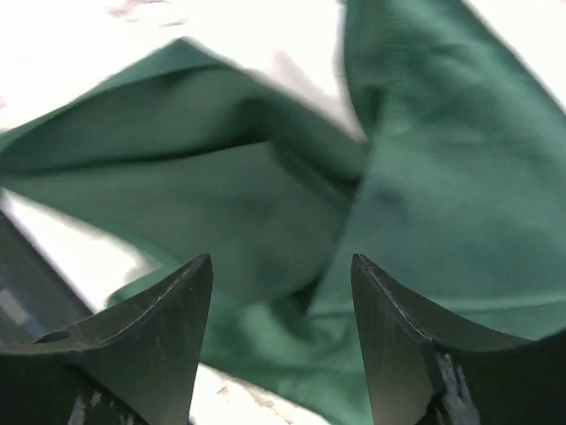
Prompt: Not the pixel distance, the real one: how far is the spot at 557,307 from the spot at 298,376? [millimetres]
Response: ~143 millimeters

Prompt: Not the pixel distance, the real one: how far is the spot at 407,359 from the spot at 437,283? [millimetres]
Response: ~114 millimeters

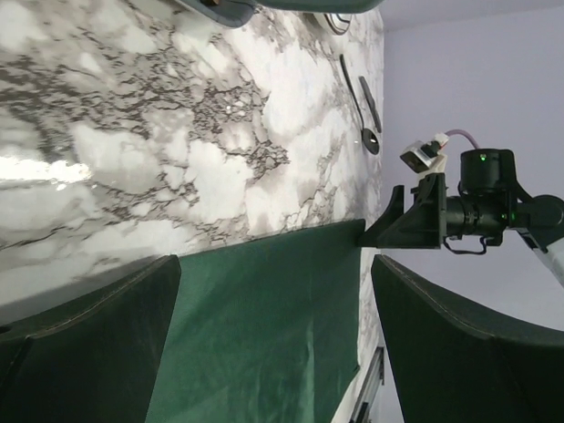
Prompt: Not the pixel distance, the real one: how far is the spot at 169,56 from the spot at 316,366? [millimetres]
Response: ~319 millimeters

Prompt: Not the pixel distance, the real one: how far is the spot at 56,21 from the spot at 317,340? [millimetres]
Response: ~337 millimeters

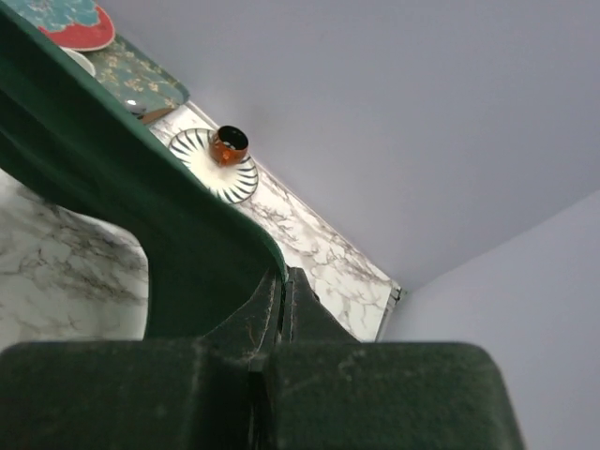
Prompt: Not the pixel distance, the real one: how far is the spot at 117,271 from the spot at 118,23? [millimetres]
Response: ~617 millimeters

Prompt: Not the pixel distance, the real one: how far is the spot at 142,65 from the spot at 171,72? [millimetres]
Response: ~63 millimeters

